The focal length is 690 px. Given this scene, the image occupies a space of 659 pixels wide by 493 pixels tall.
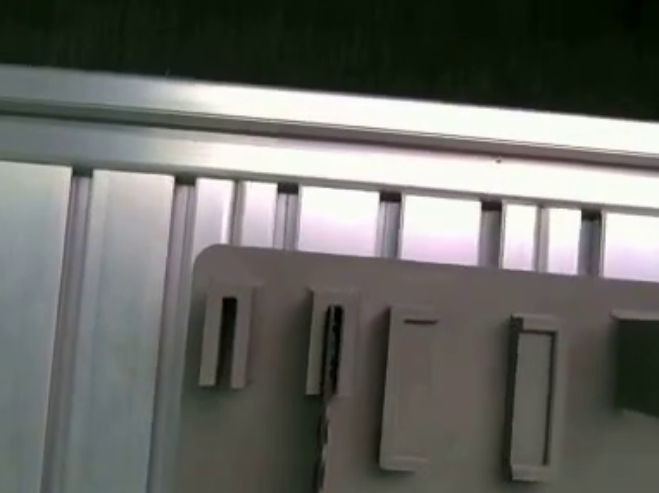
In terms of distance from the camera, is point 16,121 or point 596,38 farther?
point 596,38

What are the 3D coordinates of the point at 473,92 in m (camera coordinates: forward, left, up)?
(1.106, -0.229, 0.246)

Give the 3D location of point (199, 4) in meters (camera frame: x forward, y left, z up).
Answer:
(1.084, 0.207, 0.384)

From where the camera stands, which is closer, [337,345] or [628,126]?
[337,345]

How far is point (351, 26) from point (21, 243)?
926 mm

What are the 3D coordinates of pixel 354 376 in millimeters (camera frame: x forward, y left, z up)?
(252, -9, -48)

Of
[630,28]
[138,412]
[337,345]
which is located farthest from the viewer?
[630,28]

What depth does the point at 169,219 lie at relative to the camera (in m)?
0.260

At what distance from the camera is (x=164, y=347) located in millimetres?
256

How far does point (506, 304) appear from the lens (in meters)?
0.259

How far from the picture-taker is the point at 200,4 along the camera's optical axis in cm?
108.5

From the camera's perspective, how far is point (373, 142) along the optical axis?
269mm

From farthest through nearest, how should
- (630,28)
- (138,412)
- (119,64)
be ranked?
1. (630,28)
2. (119,64)
3. (138,412)

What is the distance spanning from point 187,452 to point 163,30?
951 mm

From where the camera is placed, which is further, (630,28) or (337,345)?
(630,28)

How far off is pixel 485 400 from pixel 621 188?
0.327 feet

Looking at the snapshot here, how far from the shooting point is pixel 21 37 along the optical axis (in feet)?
3.484

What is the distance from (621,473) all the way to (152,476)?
176 mm

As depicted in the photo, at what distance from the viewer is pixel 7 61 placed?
105.9cm

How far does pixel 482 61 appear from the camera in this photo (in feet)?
3.647

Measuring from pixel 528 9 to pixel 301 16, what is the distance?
0.370 metres

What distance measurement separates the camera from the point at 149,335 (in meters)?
0.256

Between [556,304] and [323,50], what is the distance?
0.900 metres
